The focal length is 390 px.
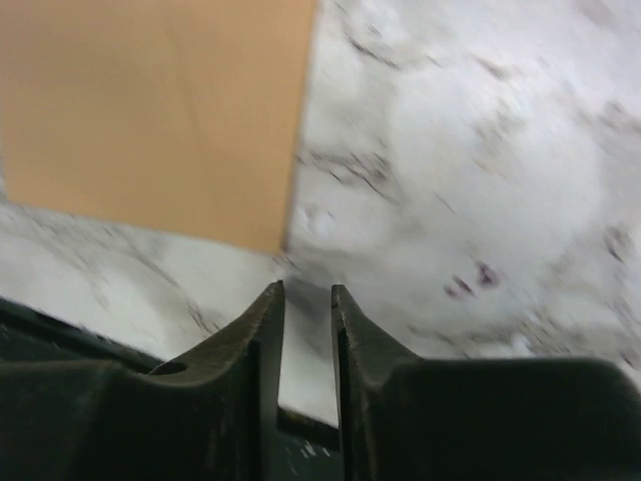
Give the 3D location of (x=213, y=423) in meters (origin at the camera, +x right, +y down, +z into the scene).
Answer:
(-0.017, 0.028, 0.061)

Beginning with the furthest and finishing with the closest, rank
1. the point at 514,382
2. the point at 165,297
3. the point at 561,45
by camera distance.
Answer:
the point at 165,297 → the point at 561,45 → the point at 514,382

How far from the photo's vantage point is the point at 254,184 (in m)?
0.14

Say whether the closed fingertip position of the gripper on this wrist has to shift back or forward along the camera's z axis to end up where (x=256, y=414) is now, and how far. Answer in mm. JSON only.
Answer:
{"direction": "back", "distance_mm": 56}

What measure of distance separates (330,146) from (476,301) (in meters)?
0.08

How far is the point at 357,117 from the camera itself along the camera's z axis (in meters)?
0.13

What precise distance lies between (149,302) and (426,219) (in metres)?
0.12

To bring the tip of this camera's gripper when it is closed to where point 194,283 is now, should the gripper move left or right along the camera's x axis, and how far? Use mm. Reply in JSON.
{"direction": "left", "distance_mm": 47}

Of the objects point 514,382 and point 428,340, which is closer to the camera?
point 514,382

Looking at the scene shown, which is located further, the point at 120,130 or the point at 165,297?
the point at 165,297

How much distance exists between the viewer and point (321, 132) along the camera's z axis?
5.33 inches

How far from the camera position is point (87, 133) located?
0.14m

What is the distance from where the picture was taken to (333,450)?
0.609ft

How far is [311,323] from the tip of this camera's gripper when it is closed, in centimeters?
1.8

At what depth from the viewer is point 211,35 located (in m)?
0.12

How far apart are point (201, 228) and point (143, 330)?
0.06 metres

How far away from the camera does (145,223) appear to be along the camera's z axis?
151 millimetres

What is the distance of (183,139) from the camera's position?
0.14m

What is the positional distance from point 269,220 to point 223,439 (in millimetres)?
89

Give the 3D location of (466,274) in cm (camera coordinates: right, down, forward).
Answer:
(5.4, 1.2, 14.9)

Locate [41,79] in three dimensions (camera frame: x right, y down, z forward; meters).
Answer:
(-0.099, -0.058, 0.137)

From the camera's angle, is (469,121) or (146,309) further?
(146,309)

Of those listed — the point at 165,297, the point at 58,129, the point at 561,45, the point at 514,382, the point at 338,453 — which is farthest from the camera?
the point at 338,453

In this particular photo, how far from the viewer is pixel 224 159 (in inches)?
5.47

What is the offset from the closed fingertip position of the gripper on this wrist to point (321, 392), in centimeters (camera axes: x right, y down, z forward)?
(0.5, 4.6, 2.4)

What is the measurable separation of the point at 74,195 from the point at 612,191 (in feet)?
0.65
